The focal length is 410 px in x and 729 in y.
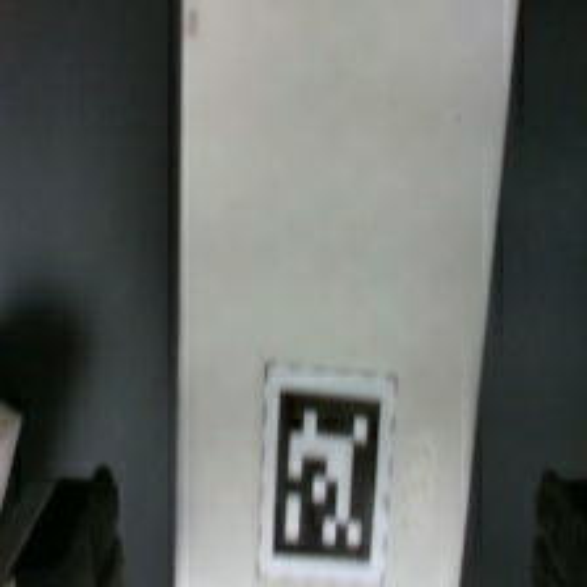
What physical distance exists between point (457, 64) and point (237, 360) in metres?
0.051

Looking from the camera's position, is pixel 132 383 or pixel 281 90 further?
pixel 132 383

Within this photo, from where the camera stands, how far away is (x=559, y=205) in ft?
0.356

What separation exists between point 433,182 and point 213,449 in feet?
0.169

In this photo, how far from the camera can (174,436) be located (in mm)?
113

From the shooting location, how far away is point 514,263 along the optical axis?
0.361 ft

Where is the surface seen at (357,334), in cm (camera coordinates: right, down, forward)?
(1.2, 0.5, 8.0)

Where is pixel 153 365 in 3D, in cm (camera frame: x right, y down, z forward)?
(-3.8, 1.1, 10.9)

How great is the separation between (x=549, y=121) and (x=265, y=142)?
76 mm

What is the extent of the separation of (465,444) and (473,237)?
2.3 cm

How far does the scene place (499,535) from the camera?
12.0 cm

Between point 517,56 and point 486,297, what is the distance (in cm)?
4.4

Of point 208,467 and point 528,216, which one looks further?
point 528,216

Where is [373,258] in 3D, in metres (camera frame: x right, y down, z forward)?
(0.014, -0.003, 0.079)

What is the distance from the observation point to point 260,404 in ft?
0.266

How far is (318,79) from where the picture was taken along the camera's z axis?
75 millimetres

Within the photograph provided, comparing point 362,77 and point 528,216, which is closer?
point 362,77

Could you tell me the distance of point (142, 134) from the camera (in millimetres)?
102

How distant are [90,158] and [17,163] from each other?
0.018 m

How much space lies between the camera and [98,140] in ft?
0.333

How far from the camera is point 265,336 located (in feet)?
0.262
